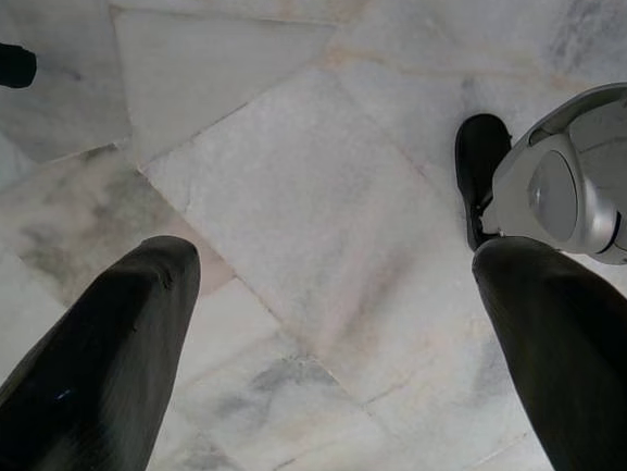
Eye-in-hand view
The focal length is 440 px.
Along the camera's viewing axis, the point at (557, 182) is 10.5 in out.
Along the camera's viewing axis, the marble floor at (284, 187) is 25.1 in out.
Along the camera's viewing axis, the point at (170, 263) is 3.4 in out.
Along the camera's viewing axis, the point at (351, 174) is 24.3 in out.
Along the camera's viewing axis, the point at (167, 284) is 3.2 in out.
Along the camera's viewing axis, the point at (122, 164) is 26.6 in out.
